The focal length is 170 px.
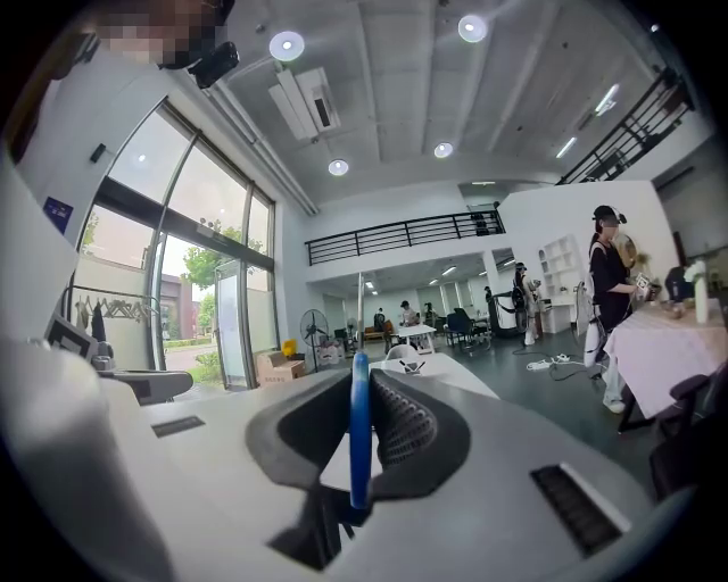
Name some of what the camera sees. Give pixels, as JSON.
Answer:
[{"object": "scissors", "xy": [360, 432]}]

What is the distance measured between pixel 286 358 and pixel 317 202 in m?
4.719

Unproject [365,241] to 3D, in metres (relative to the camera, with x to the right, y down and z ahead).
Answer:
(0.006, -1.287, 4.778)

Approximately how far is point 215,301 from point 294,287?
1.816m

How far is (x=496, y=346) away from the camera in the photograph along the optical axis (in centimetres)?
296.8

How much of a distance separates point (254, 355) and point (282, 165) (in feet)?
13.225

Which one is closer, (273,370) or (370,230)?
(273,370)

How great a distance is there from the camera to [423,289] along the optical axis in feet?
23.155

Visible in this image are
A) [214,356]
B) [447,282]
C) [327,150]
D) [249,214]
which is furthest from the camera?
[447,282]

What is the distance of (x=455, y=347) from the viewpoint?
381.1 centimetres

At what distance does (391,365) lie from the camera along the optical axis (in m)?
1.189

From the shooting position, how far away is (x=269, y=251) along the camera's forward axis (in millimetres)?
3745

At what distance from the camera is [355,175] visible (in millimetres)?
5075

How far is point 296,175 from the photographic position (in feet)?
15.409

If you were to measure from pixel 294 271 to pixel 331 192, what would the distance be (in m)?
2.959

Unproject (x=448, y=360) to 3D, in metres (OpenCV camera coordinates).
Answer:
(0.554, 0.496, 1.020)

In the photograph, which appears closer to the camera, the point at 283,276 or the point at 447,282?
the point at 283,276

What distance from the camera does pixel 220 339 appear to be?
2.492 metres
